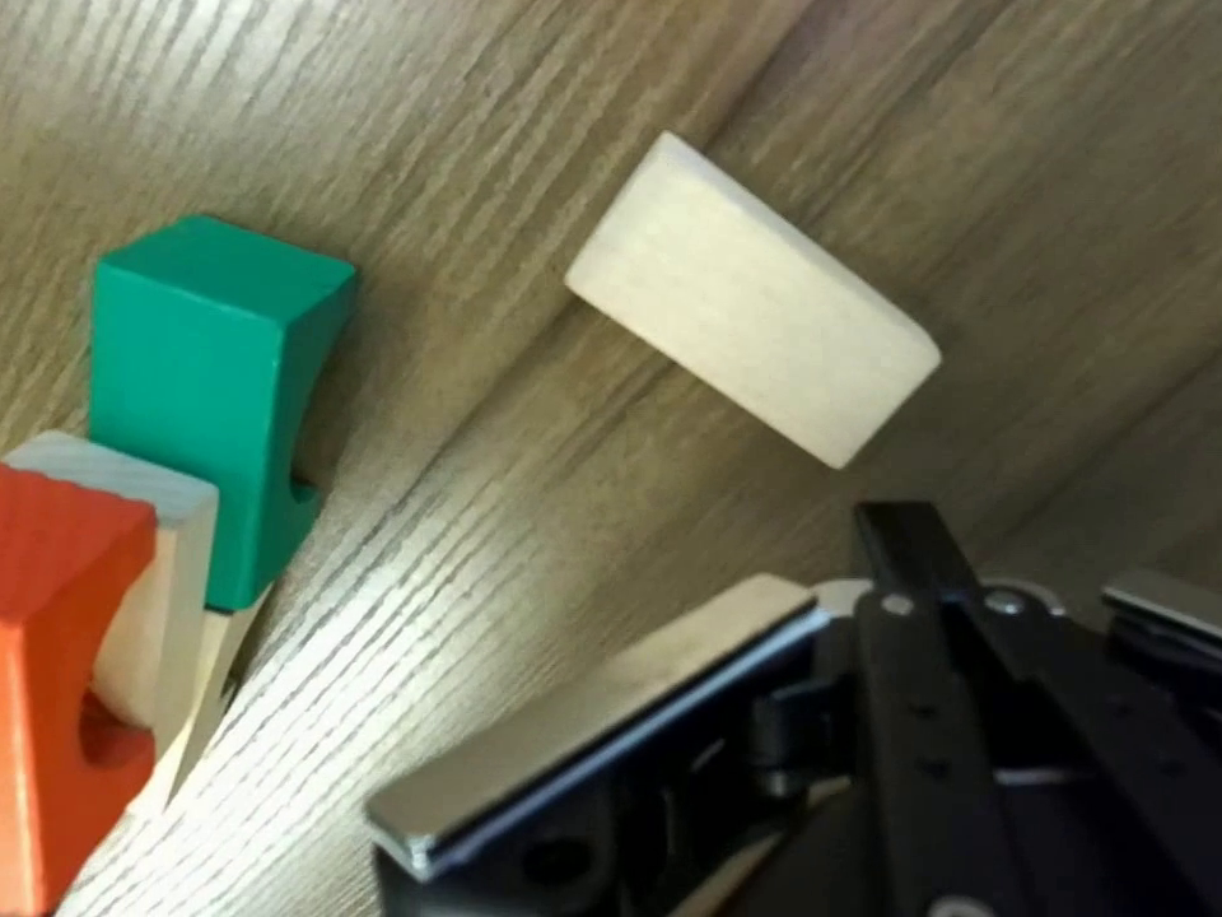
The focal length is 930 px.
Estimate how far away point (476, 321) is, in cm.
17.4
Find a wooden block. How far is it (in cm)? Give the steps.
Position in the image: (700, 271)
Edge pixels: (612, 204), (890, 413)
Apparent span = sqrt((890 - 612)^2 + (413 - 204)^2) = 348 px
Physical span ≈ 5.9 cm
Depth = focal length * physical span / apparent span = 930 * 5.9 / 348 = 15.8 cm
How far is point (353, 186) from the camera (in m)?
0.16
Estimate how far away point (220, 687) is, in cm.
20.0
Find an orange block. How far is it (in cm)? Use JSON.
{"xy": [43, 543], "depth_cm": 12.8}
